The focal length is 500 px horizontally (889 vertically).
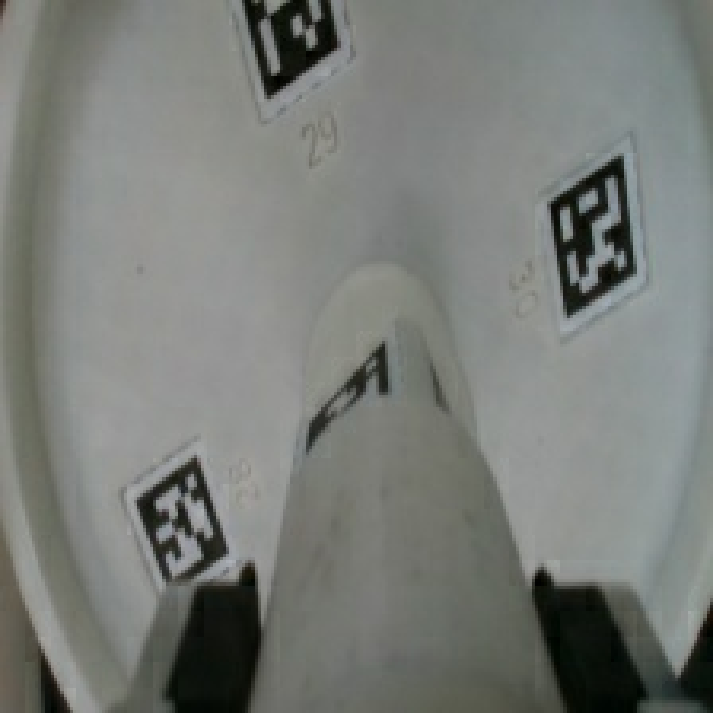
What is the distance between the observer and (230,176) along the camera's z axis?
0.428 feet

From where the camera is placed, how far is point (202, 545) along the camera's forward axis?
0.495 feet

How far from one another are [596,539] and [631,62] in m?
0.079

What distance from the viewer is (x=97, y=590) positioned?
15.1 cm

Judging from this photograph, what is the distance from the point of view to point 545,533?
155 millimetres

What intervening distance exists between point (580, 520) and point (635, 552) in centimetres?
1.9

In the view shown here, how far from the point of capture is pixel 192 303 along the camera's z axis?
136mm

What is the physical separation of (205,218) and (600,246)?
10.7 centimetres

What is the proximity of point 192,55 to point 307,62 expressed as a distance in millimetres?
28

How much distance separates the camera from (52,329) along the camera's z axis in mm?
135

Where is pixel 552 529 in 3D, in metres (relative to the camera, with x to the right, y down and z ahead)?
(0.058, 0.031, 0.155)

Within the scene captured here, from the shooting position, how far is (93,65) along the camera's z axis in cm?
12.3

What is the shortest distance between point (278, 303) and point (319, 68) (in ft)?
0.120

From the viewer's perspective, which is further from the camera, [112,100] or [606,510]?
[606,510]

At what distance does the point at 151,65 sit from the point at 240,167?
25 millimetres

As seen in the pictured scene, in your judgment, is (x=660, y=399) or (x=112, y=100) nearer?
(x=112, y=100)

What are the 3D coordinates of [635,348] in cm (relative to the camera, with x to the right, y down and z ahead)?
(7.8, 0.0, 14.4)

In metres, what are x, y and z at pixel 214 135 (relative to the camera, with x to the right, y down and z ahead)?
(-0.037, -0.031, 0.128)

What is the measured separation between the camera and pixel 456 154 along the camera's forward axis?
132 mm

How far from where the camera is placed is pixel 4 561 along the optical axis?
0.455ft

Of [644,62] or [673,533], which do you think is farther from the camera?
[673,533]
